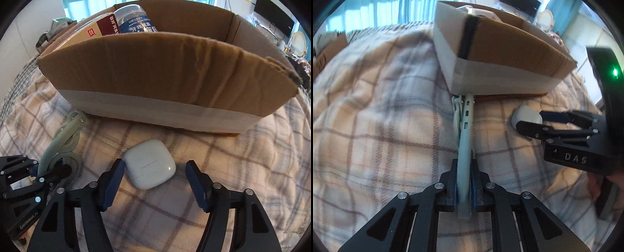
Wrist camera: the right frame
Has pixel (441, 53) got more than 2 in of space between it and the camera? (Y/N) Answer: Y
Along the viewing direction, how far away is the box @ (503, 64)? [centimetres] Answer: 9.1 cm
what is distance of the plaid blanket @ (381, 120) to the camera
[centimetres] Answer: 10.3 cm
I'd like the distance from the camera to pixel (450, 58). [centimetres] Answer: 10.4 cm
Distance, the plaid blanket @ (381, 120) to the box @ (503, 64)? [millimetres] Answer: 133 mm
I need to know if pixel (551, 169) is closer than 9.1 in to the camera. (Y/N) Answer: Y
